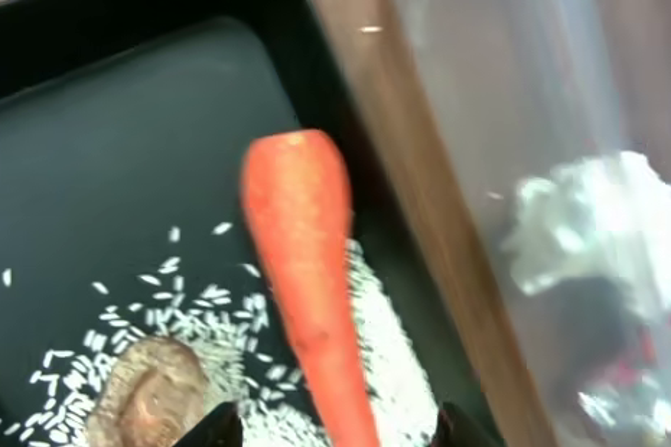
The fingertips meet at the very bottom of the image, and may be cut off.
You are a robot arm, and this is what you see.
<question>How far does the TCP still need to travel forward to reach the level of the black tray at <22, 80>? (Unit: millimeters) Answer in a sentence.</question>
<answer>Looking down the gripper's axis, the fingertips are behind the black tray at <22, 80> by 99 mm.</answer>
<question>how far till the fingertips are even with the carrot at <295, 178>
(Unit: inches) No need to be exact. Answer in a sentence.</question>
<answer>In the gripper's forward direction, the gap from the tips to the carrot at <295, 178> measures 3 in.</answer>
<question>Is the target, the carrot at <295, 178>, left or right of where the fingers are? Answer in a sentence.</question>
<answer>Relative to the end effector, the carrot at <295, 178> falls on the left.</answer>
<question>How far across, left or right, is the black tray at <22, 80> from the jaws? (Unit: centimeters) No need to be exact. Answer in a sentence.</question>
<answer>The left/right gap between the gripper fingers and the black tray at <22, 80> measures 11 cm left.</answer>
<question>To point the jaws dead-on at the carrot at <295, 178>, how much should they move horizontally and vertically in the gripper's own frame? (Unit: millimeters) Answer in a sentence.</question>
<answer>The sideways and vertical offset from the gripper's axis to the carrot at <295, 178> is 16 mm left and 27 mm up.</answer>
